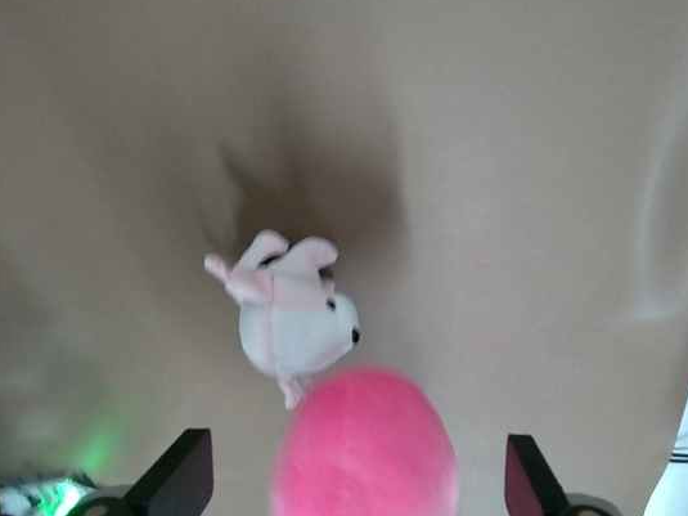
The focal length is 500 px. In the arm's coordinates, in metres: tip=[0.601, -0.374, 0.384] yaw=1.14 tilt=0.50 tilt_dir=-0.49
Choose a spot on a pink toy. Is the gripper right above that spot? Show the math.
Pink toy: pixel (365, 479)
Where the gripper would land: (388, 126)
Error right in the picture ≈ -0.011 m
Error up in the picture ≈ -0.147 m
Picture right, in the arm's axes = (cos(yaw), sin(yaw)) = (cos(1.14), sin(1.14)) = (0.418, 0.909)
Picture up, in the arm's axes = (-sin(yaw), cos(yaw)) = (-0.909, 0.418)
Move = error right · picture right + error up · picture up = -0.011 · (0.418, 0.909) + (-0.147) · (-0.909, 0.418) = (0.129, -0.071) m
Target = tip + move = (0.601, -0.374) + (0.129, -0.071) = (0.730, -0.445) m
Distance to move = √(0.129² + (-0.071)²) = 0.147 m
Lined up (within 0.02 m)? 0.147 ≥ 0.02, so no
